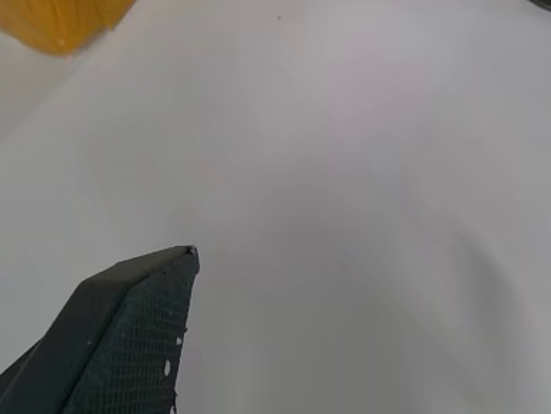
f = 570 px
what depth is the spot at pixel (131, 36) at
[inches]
8.2 in
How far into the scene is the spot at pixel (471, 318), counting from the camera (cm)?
15.4 cm
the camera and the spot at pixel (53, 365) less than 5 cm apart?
nope
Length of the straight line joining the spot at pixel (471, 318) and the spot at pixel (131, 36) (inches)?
5.9 in
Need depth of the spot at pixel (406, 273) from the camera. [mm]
162 mm
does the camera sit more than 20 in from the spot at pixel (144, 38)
nope
